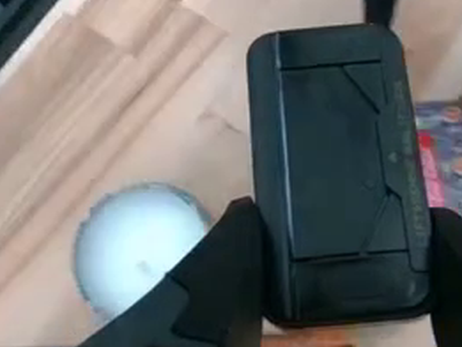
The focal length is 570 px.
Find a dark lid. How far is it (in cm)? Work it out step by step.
Pixel: (338, 165)
Edges: (324, 26), (353, 322)
Size in the image = sqrt((353 - 324)**2 + (322 - 26)**2) = 297 px
Physical size ~ 5.6 cm
Depth = focal length * physical size / size in the image = 570 * 5.6 / 297 = 10.7 cm
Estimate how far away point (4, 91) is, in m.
0.28
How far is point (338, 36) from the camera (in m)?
0.11
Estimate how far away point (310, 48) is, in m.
0.11
